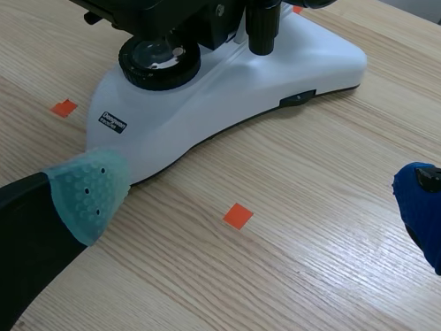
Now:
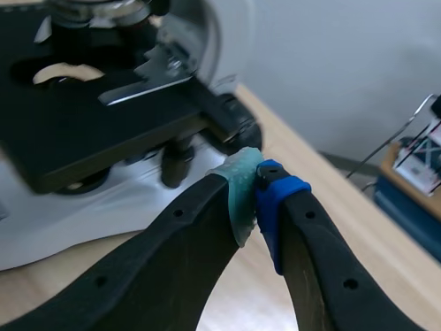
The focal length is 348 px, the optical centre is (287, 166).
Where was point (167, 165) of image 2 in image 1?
[253, 22]
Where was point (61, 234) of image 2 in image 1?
[179, 133]
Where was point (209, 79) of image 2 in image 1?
out of view
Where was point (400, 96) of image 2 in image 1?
out of view
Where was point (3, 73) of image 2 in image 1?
out of view
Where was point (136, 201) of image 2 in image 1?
[235, 83]
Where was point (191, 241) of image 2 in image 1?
on the gripper
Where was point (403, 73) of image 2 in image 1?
out of view
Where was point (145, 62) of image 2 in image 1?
out of view
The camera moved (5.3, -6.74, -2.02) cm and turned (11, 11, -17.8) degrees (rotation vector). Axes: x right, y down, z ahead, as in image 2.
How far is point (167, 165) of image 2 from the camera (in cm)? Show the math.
In image 1: (253, 22)
Lens distortion: small
With the camera's turn undone = (253, 22) rotated by (-11, -11, 17.8) degrees = (223, 79)
Disparity in y = 79 - 165 = -86 px
Pixels from centre = 79 - 166 = -87 px
Depth = (focal length * move down - pixels from centre * move ahead) / disparity = (348 * (-6.74) - (-87) * (-2.02)) / (-86) = (-2345.52 - 175.74) / (-86) = -2521.26 / (-86) = 29.3 cm
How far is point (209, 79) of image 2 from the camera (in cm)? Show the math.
In image 1: out of view, so can't triangulate
Depth by eye ≈ 30.2 cm
